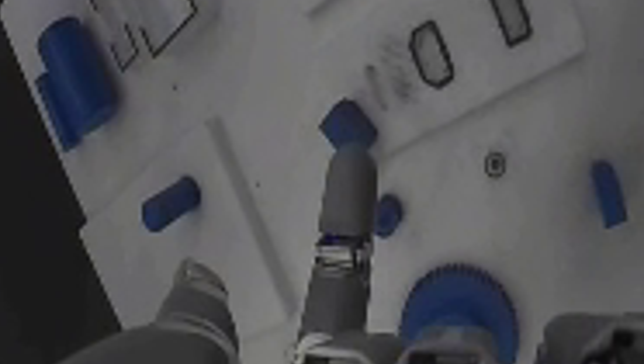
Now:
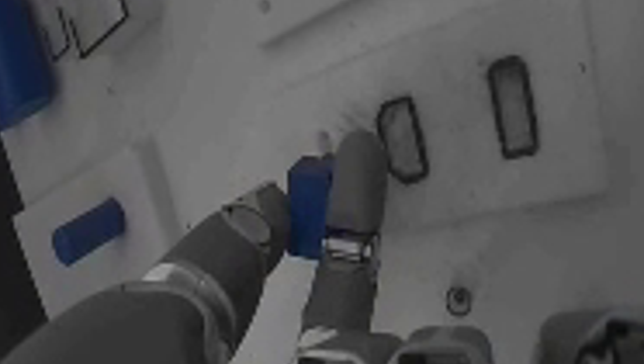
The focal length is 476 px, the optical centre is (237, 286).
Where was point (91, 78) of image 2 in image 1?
[155, 81]
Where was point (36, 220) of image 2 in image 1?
[104, 222]
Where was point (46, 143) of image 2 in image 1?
[111, 152]
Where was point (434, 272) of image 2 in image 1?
[469, 152]
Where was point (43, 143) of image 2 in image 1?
[107, 153]
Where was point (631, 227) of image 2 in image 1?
[611, 74]
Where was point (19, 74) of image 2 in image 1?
[87, 90]
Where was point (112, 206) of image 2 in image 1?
[185, 182]
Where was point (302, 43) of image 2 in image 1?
[343, 4]
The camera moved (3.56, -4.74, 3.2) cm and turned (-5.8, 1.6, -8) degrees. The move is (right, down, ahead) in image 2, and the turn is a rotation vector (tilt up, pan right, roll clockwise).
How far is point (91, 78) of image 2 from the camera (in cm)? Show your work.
Same point in image 1: (155, 81)
Lens distortion: too large to triangulate
Estimated depth ≈ 23.2 cm
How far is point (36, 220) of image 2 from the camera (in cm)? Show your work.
Same point in image 1: (104, 222)
Lens distortion: too large to triangulate
Estimated depth ≈ 28.8 cm
